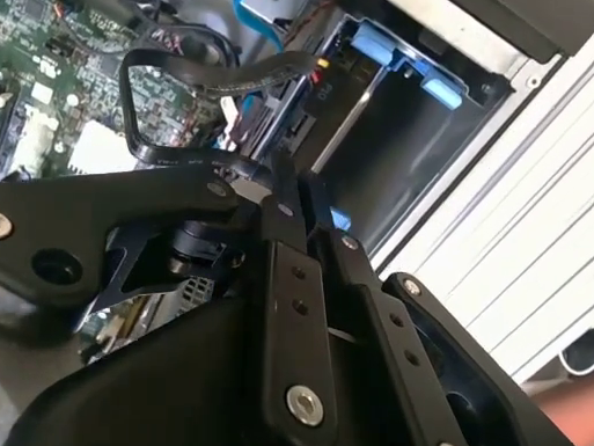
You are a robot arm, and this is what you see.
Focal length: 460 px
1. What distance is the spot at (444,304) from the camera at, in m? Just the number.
0.424
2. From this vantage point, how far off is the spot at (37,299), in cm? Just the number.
6.3
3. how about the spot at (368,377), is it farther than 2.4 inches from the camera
Yes
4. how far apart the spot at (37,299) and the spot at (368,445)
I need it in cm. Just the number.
5.4
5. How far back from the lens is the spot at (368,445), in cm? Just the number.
7.3
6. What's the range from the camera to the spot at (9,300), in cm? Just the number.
6.3
